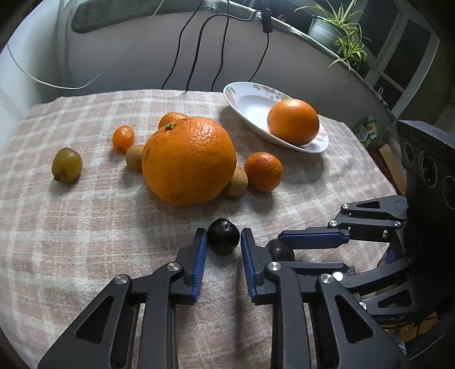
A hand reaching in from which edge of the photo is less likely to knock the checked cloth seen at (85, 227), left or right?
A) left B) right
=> B
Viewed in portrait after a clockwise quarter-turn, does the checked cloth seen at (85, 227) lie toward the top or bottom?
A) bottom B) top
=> B
